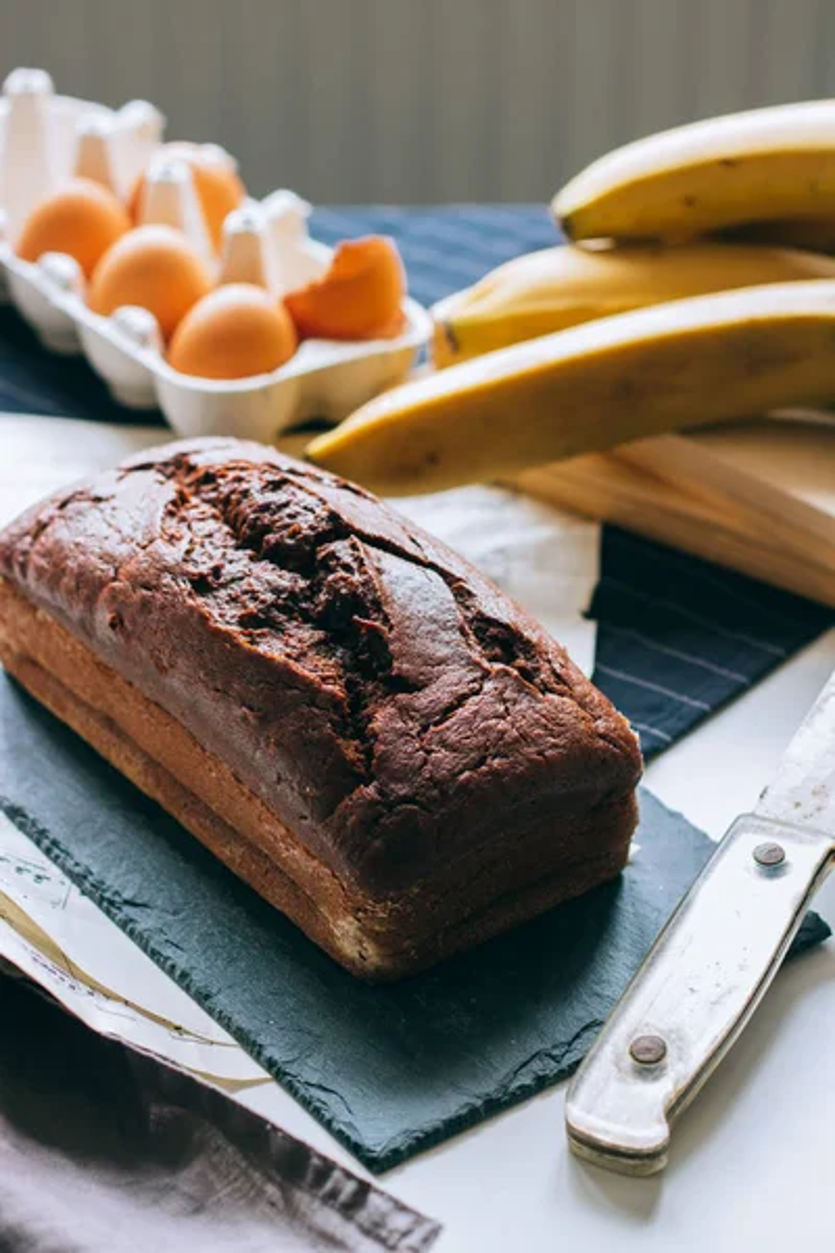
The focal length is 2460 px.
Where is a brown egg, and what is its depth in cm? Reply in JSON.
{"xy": [234, 335], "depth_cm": 88.4}
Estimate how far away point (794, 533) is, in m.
0.83
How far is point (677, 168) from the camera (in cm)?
89.7
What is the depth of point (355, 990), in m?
0.68
